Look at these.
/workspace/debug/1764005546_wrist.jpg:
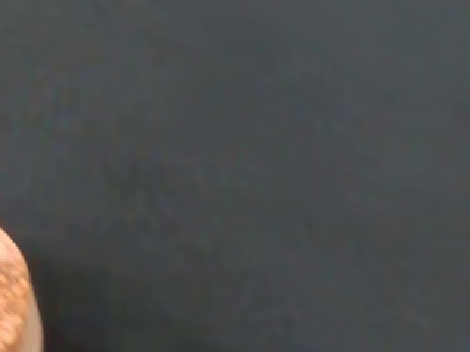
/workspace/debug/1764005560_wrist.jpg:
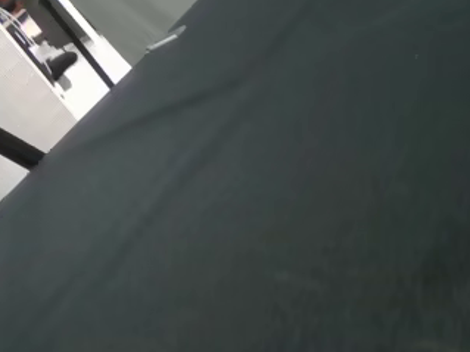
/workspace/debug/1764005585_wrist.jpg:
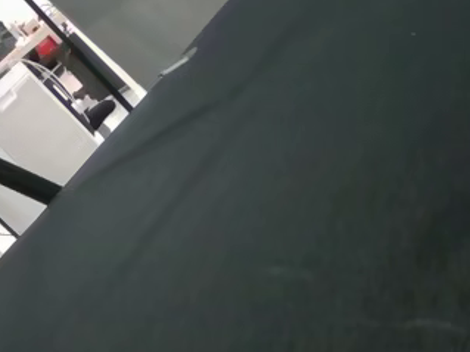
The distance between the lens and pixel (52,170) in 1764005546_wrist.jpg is 354 mm.
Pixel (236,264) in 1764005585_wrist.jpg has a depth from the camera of 335 mm.
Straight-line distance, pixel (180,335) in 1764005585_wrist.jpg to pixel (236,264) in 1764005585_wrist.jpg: 34 mm.
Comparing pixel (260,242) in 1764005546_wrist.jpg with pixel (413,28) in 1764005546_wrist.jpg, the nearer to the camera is pixel (260,242) in 1764005546_wrist.jpg.
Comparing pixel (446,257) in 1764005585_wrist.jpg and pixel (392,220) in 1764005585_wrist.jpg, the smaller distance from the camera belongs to pixel (446,257) in 1764005585_wrist.jpg.
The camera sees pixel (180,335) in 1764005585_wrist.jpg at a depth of 321 mm.
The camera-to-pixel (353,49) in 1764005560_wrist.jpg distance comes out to 497 mm.
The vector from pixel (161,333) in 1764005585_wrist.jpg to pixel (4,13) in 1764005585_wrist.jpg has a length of 7847 mm.
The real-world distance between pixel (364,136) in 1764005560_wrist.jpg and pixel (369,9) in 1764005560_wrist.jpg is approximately 169 mm.
